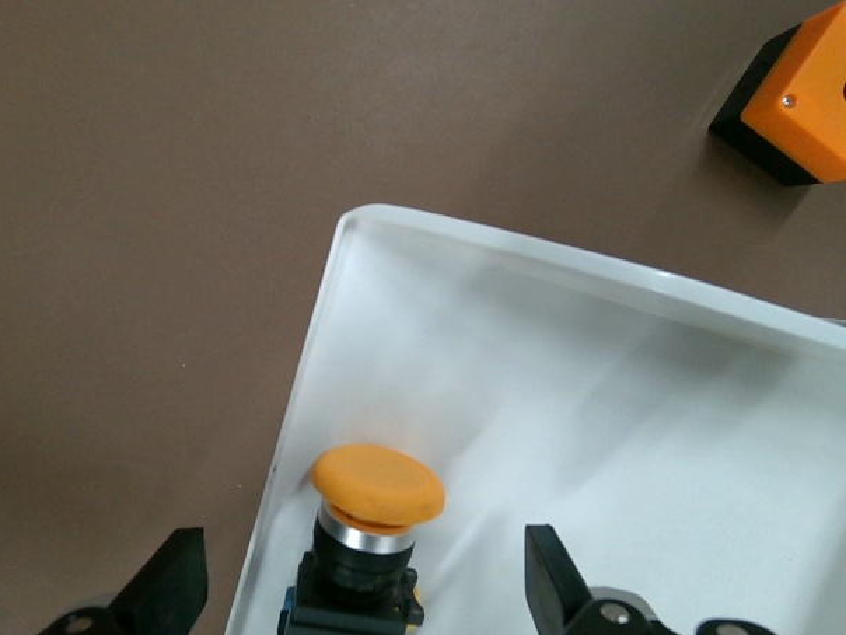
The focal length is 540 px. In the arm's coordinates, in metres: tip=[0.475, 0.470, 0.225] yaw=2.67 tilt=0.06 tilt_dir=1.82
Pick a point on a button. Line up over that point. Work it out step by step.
Button: pixel (370, 527)
Spot straight below the gripper: (365, 536)
Gap right in the picture ≈ 0.002 m
Gap up in the picture ≈ 0.010 m
Picture right, in the arm's axes = (cos(yaw), sin(yaw)) = (cos(2.67), sin(2.67)) = (-0.891, 0.454)
Picture up, in the arm's axes = (-sin(yaw), cos(yaw)) = (-0.454, -0.891)
Move = gap right * picture right + gap up * picture up = 0.002 * (-0.891, 0.454) + 0.010 * (-0.454, -0.891) = (-0.006, -0.008) m
Target = tip + move = (0.475, 0.470) + (-0.006, -0.008) = (0.469, 0.462) m
Distance to move = sqrt((-0.006)^2 + (-0.008)^2) = 0.010 m
Already lined up (within 0.02 m)? 0.010 < 0.02, so yes
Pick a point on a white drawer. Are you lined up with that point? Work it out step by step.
White drawer: pixel (622, 419)
Spot straight below the gripper: (365, 536)
Gap right in the picture ≈ 0.083 m
Gap up in the picture ≈ 0.031 m
Picture right, in the arm's axes = (cos(yaw), sin(yaw)) = (cos(2.67), sin(2.67)) = (-0.891, 0.454)
Picture up, in the arm's axes = (-sin(yaw), cos(yaw)) = (-0.454, -0.891)
Move = gap right * picture right + gap up * picture up = 0.083 * (-0.891, 0.454) + 0.031 * (-0.454, -0.891) = (-0.088, 0.010) m
Target = tip + move = (0.475, 0.470) + (-0.088, 0.010) = (0.387, 0.480) m
Distance to move = sqrt((-0.088)^2 + 0.010^2) = 0.089 m
Lined up (within 0.02 m)? 0.089 >= 0.02, so no
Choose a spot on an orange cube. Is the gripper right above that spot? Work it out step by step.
Orange cube: pixel (796, 104)
Spot straight below the gripper: (365, 536)
Gap right in the picture ≈ 0.252 m
Gap up in the picture ≈ 0.168 m
Picture right, in the arm's axes = (cos(yaw), sin(yaw)) = (cos(2.67), sin(2.67)) = (-0.891, 0.454)
Picture up, in the arm's axes = (-sin(yaw), cos(yaw)) = (-0.454, -0.891)
Move = gap right * picture right + gap up * picture up = 0.252 * (-0.891, 0.454) + 0.168 * (-0.454, -0.891) = (-0.301, -0.035) m
Target = tip + move = (0.475, 0.470) + (-0.301, -0.035) = (0.174, 0.435) m
Distance to move = sqrt((-0.301)^2 + (-0.035)^2) = 0.303 m
Lined up (within 0.02 m)? 0.303 >= 0.02, so no
